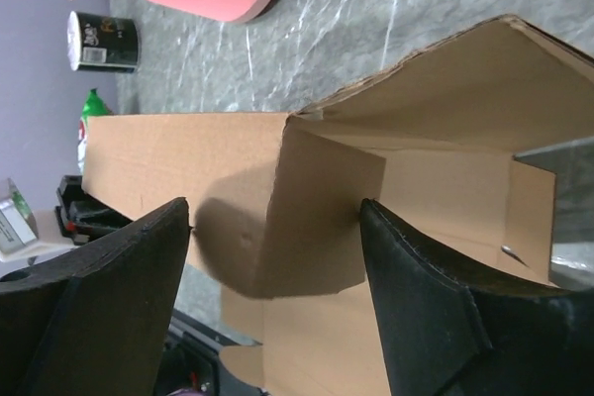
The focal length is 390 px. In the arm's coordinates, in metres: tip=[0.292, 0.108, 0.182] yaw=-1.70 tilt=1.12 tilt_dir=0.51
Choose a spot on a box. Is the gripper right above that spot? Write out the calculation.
Box: at (274, 166)
Where the gripper would land: (273, 207)
Gap right in the image ≈ 0.023 m
Gap up in the image ≈ 0.018 m
Image right, in the arm's axes = (cos(yaw), sin(yaw)) = (cos(-1.70), sin(-1.70)) = (-0.129, -0.992)
Image up, in the arm's axes = (-sin(yaw), cos(yaw)) = (0.992, -0.129)
Move = gap right · image right + gap up · image up = 0.023 · (-0.129, -0.992) + 0.018 · (0.992, -0.129) = (0.015, -0.025) m
Target = tip + move = (0.292, 0.108) + (0.015, -0.025) = (0.307, 0.083) m
Length of the move = √(0.015² + (-0.025)²) = 0.029 m
Lined up (within 0.02 m)? 0.029 ≥ 0.02, so no
